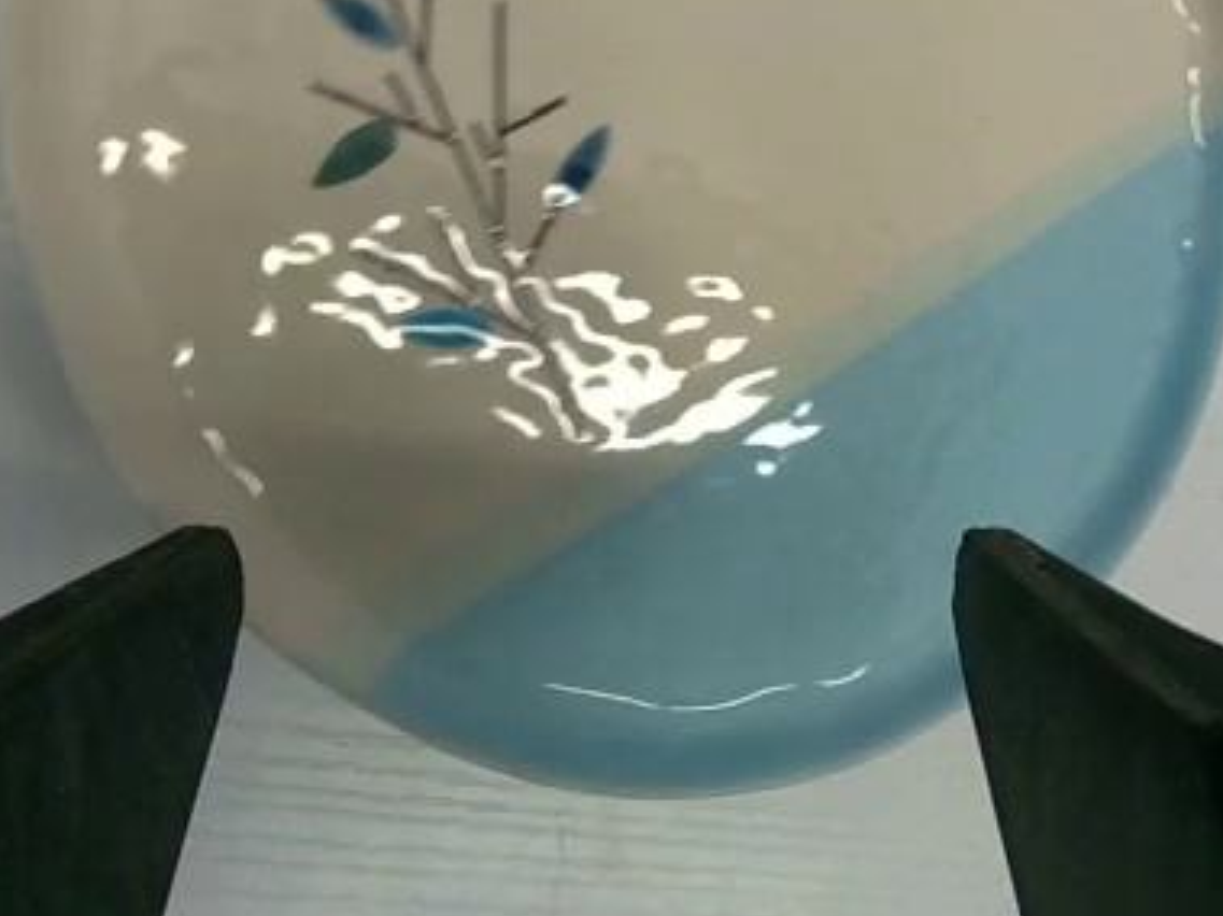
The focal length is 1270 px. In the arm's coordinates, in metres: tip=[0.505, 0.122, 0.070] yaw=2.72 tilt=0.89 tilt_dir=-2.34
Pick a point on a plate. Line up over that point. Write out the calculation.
Plate: at (627, 101)
Going straight down, the gripper lands at: (475, 504)
Offset right in the picture: about 0.026 m
Offset up in the picture: about 0.064 m
Picture right, in the arm's axes = (cos(yaw), sin(yaw)) = (cos(2.72), sin(2.72)) = (-0.912, 0.409)
Picture up, in the arm's axes = (-sin(yaw), cos(yaw)) = (-0.409, -0.912)
Move = offset right * picture right + offset up * picture up = 0.026 * (-0.912, 0.409) + 0.064 * (-0.409, -0.912) = (-0.050, -0.048) m
Target = tip + move = (0.505, 0.122) + (-0.050, -0.048) = (0.455, 0.074) m
Distance to move = sqrt((-0.050)^2 + (-0.048)^2) = 0.069 m
Lined up to begin with (within 0.02 m)? 0.069 >= 0.02, so no
